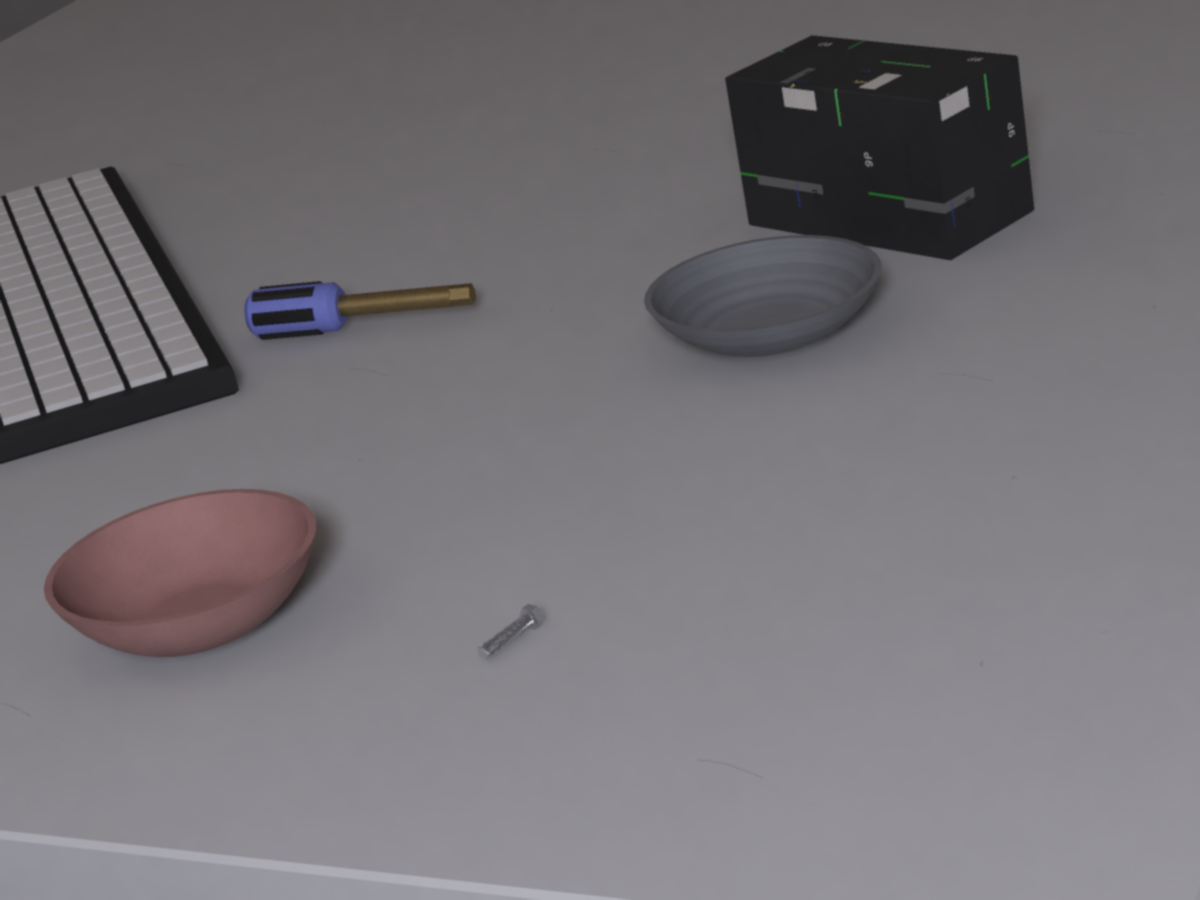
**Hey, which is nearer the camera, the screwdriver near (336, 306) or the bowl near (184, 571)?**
the bowl

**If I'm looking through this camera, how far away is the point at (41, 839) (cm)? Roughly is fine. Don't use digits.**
seventy-six centimetres

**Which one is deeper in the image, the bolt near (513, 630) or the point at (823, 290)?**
the point at (823, 290)

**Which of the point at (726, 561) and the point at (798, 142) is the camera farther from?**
the point at (798, 142)

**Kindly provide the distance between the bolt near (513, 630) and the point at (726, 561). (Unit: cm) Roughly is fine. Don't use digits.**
eight centimetres

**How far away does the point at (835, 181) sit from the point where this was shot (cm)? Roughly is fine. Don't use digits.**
one hundred eight centimetres

